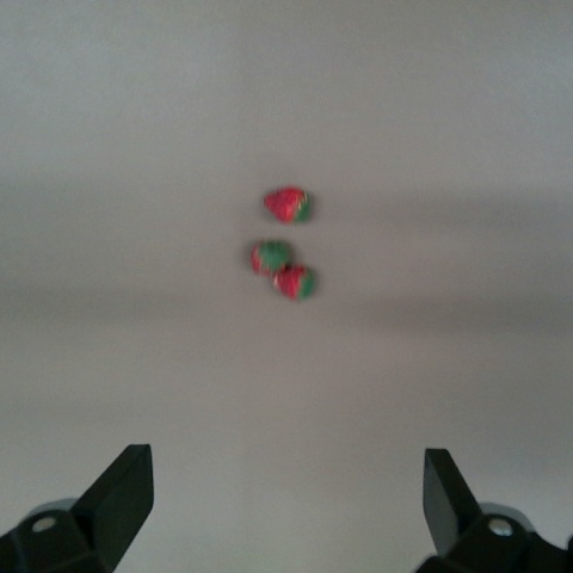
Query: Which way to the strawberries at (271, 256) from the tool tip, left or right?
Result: left
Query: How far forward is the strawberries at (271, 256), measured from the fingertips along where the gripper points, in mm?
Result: 248 millimeters
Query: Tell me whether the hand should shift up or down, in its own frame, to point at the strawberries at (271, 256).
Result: up
